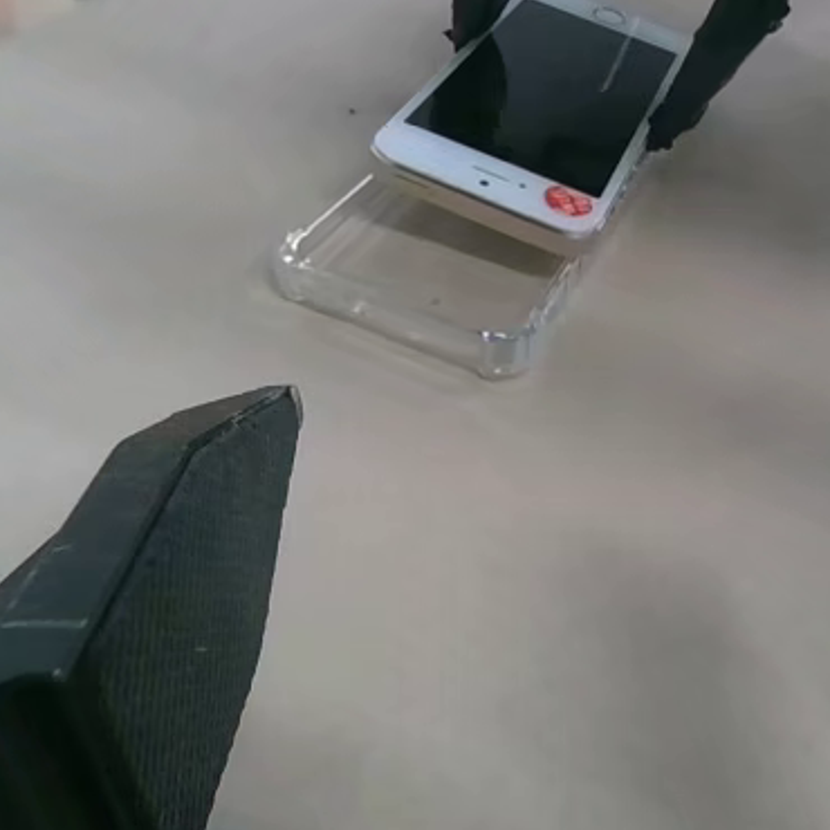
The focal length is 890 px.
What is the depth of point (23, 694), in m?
0.055
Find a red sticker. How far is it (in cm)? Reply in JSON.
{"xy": [561, 198], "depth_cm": 19.5}
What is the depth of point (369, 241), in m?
0.192
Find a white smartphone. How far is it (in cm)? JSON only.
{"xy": [521, 140], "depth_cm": 20.9}
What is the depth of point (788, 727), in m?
0.124
